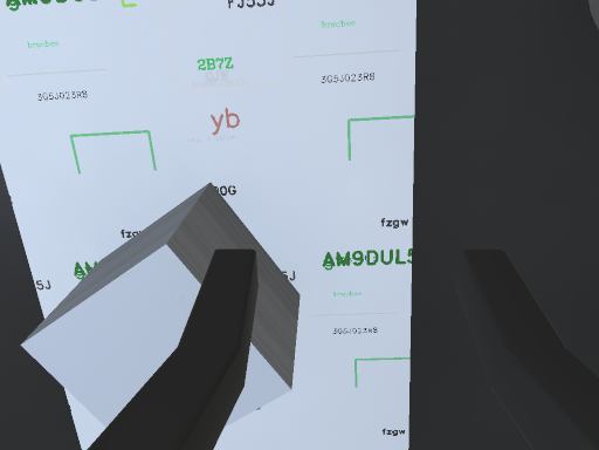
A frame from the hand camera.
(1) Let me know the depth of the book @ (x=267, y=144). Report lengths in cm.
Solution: 17 cm
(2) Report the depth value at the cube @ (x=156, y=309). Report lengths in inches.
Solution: 5 in
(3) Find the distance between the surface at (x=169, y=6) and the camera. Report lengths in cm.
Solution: 15 cm
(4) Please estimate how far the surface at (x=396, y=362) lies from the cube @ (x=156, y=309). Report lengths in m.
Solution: 0.10 m
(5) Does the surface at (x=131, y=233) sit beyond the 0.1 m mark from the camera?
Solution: yes
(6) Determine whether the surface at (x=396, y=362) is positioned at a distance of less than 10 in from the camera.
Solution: yes
